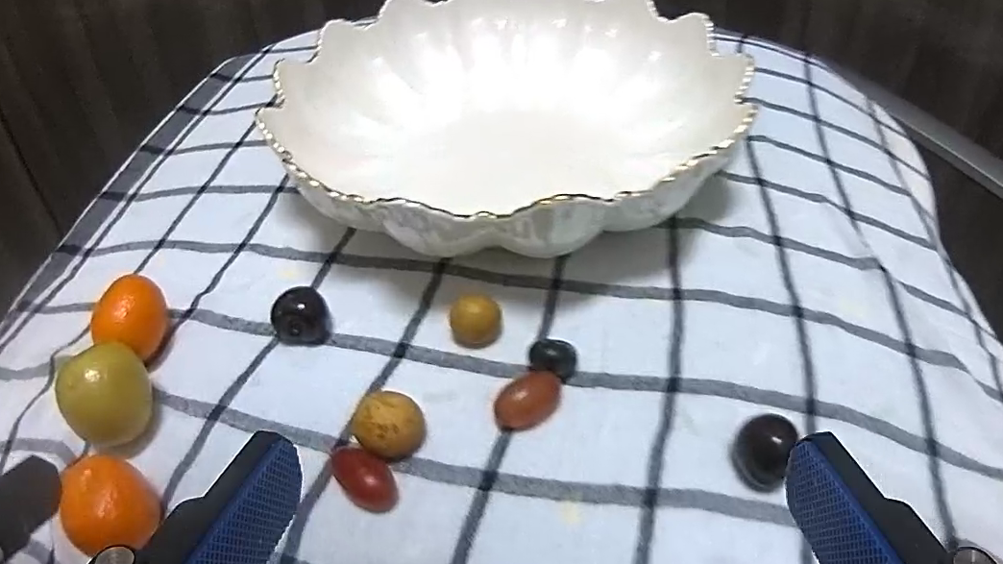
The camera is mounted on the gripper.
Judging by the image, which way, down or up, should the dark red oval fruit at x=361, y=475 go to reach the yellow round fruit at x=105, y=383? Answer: up
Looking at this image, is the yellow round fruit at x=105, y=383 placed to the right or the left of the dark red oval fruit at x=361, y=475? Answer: left
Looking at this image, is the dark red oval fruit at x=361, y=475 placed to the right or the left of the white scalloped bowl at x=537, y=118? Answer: left
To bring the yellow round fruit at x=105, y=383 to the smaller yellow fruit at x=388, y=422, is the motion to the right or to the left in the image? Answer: right
